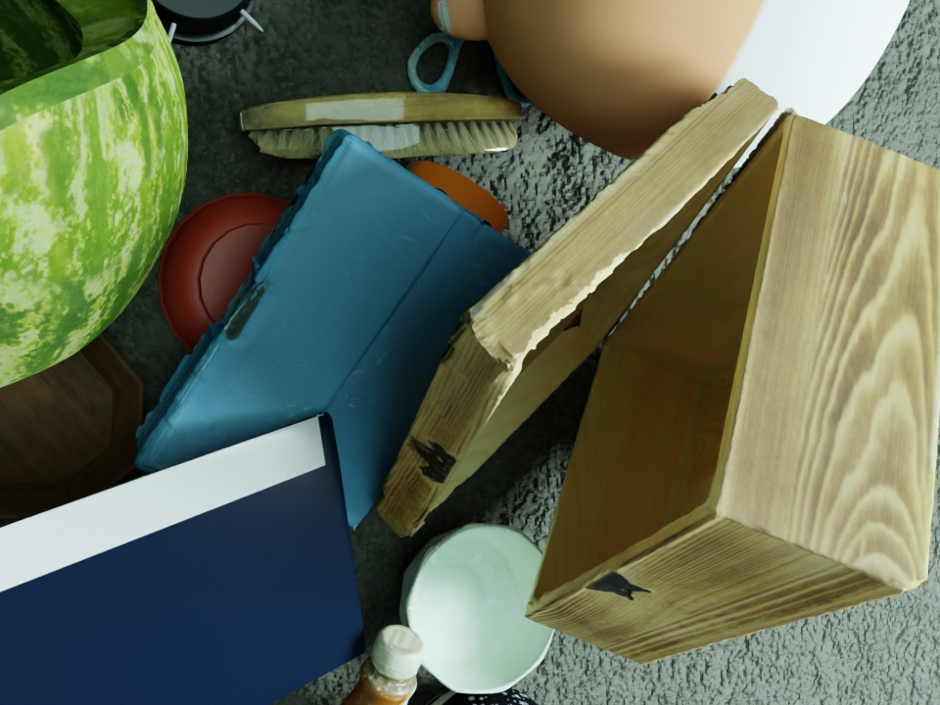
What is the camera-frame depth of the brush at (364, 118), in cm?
60.2
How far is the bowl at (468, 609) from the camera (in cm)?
64.4
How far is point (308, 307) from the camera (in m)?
0.535
